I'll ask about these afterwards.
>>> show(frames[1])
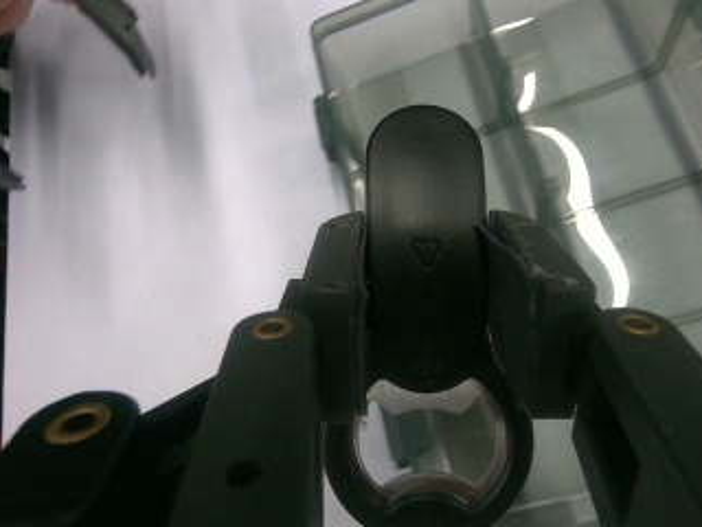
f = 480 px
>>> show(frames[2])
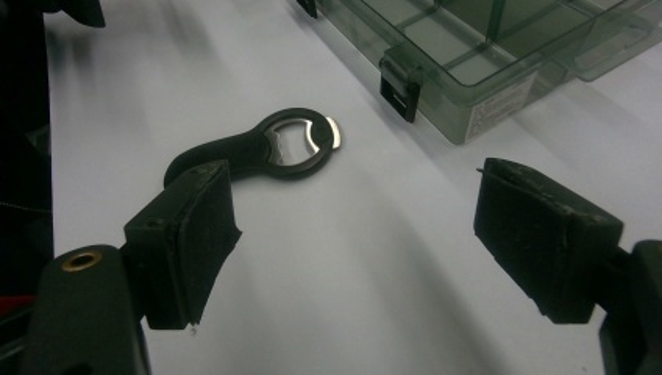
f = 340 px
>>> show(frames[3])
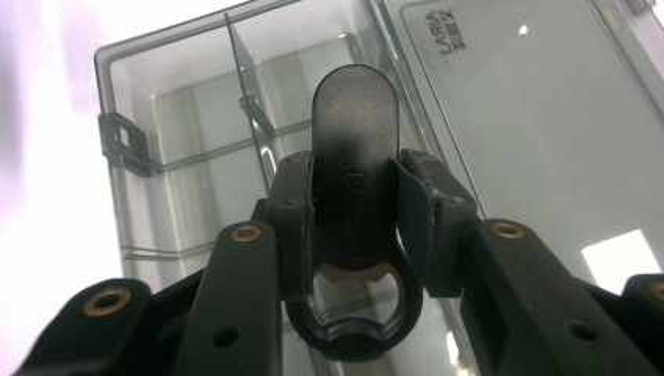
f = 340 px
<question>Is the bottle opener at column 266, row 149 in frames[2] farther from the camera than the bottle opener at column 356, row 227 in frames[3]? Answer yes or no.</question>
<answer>Yes</answer>
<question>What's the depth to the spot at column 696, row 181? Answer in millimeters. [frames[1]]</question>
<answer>167 millimetres</answer>
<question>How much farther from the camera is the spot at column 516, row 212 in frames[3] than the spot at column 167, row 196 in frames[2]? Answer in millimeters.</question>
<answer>86 millimetres</answer>
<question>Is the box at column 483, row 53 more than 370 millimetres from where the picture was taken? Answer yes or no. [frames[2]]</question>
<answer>No</answer>
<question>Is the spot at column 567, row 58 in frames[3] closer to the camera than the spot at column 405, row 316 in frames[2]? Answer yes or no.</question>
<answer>No</answer>
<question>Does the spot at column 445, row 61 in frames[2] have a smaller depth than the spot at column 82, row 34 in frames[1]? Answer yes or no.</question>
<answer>Yes</answer>
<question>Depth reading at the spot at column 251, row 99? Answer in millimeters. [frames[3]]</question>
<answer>194 millimetres</answer>
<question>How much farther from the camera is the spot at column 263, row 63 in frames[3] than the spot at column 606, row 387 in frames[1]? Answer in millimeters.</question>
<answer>139 millimetres</answer>
